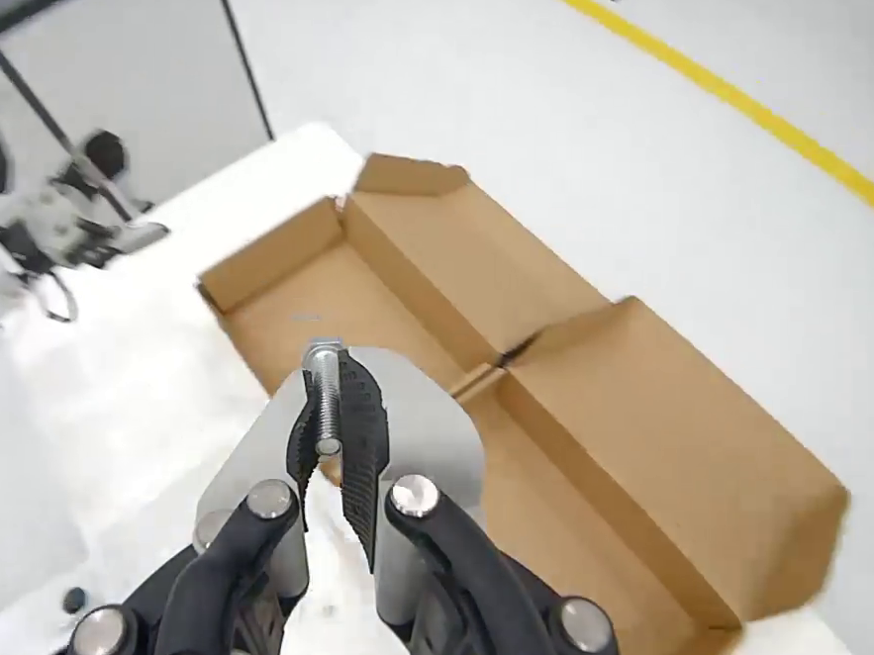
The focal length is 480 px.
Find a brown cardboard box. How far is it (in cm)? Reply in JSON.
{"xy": [640, 485], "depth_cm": 44.6}
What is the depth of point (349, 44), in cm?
192.3
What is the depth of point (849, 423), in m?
1.127
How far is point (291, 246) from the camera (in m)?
0.636
